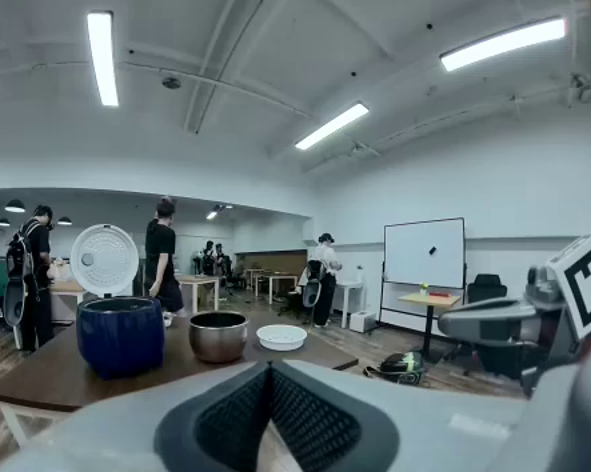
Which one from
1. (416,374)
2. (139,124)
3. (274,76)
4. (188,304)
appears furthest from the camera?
(188,304)

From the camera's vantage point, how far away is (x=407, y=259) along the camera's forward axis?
2.872 metres

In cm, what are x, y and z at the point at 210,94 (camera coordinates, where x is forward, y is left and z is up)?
(237.3, 110.5, 200.8)

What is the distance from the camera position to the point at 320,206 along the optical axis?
4.581 meters

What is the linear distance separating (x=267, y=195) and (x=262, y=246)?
2.712 metres

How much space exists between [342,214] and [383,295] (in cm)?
174.8

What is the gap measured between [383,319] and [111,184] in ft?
16.084

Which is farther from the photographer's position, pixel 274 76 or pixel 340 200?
pixel 340 200

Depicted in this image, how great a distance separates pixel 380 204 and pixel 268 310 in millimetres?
3038

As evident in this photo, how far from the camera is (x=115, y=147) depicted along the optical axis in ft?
7.775

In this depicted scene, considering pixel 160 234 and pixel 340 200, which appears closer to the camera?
pixel 160 234

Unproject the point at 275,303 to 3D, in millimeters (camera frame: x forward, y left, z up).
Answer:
(4761, 472, -1661)

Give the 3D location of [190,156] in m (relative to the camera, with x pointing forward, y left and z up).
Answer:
(3.123, 1.776, 1.426)

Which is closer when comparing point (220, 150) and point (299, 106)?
point (299, 106)

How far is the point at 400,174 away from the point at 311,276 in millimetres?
2232

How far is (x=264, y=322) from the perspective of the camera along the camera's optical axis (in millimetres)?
1076

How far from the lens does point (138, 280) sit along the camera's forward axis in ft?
8.203

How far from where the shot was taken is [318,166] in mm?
4183

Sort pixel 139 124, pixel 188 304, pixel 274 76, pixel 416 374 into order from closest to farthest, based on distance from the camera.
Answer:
pixel 416 374
pixel 274 76
pixel 139 124
pixel 188 304

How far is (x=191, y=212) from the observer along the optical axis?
5359mm

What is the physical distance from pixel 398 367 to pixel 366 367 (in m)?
0.404

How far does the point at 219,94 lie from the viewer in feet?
7.905

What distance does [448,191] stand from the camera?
2.553 m
